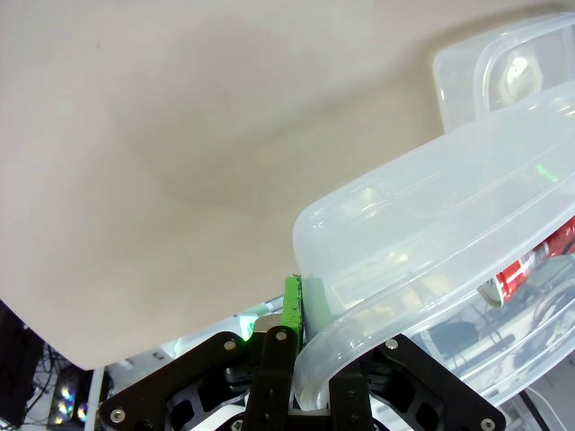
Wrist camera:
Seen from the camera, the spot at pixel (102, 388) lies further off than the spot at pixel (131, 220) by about 105 centimetres.
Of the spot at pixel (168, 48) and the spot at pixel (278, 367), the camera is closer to the spot at pixel (278, 367).
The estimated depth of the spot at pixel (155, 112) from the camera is 26 centimetres.
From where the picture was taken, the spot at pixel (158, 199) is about 30 centimetres away.
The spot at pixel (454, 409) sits 7 centimetres from the camera.
